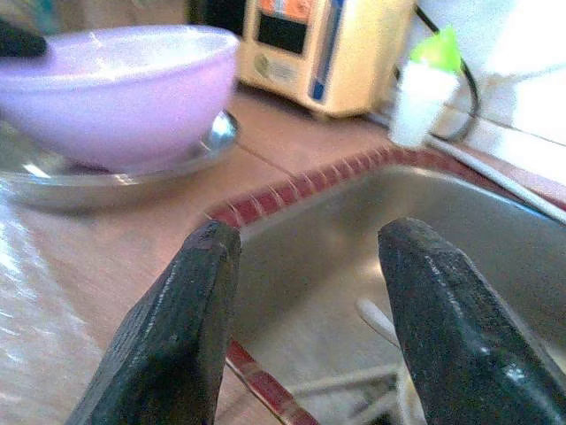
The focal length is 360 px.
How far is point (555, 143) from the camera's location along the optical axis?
0.38 metres

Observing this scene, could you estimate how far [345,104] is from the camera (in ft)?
1.23

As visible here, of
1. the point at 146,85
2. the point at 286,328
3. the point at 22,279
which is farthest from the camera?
the point at 286,328

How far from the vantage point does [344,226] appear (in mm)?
345

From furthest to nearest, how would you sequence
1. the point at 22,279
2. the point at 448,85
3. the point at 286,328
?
the point at 448,85 → the point at 286,328 → the point at 22,279

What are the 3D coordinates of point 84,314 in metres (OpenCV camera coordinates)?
(-0.076, 0.041, 0.136)

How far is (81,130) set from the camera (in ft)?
0.58

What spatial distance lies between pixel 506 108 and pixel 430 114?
112mm

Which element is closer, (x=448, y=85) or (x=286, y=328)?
(x=286, y=328)

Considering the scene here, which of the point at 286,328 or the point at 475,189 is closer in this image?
the point at 286,328

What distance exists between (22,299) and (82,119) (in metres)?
0.09

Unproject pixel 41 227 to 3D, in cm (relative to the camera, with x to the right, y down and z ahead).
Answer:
(-11.9, 1.0, 17.4)

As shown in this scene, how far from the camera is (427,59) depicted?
34.4 centimetres

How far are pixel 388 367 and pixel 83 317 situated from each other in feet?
0.88

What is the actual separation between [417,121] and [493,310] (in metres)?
0.34

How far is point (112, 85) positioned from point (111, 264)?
0.08 m

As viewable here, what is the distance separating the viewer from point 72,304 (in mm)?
139

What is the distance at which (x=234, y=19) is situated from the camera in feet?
1.33

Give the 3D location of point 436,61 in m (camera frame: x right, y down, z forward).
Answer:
(0.148, -0.140, 0.341)

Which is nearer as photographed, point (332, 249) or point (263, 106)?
point (332, 249)

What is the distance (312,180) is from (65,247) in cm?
17.8

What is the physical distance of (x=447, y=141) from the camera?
0.43 m

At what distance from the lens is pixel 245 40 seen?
402 mm
